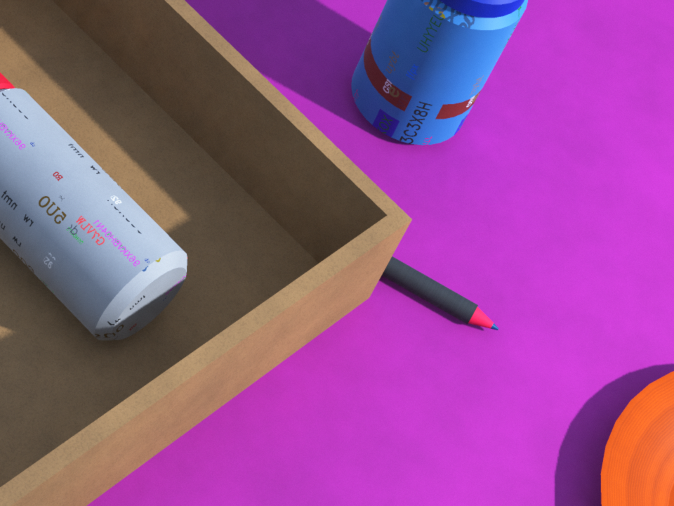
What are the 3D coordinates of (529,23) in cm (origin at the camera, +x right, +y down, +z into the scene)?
(12.4, -14.7, 125.0)

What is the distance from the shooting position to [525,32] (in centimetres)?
124.4

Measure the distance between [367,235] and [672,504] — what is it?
22.6 cm

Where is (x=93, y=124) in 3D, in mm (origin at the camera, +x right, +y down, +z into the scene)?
(-136, -72, 1093)

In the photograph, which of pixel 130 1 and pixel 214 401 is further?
pixel 130 1

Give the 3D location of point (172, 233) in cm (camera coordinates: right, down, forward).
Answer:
(-9.0, -1.1, 106.5)

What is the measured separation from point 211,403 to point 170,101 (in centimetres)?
19.9

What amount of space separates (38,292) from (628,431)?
1.073 feet

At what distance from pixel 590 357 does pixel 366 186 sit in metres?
0.177

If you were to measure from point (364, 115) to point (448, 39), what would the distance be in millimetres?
93

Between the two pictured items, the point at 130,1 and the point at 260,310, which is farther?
the point at 130,1

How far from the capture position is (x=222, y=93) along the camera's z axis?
106.9cm

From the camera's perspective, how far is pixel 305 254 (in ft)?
3.556

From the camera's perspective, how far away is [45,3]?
113.5 centimetres

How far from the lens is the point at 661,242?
3.848 feet

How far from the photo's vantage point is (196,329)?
3.390ft

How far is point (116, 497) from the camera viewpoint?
3.166ft

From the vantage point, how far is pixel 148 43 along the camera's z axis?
1.093 meters

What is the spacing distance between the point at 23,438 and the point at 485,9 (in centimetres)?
34.0

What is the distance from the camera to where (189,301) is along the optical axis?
104.2 cm

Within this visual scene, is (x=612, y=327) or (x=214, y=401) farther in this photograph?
(x=612, y=327)
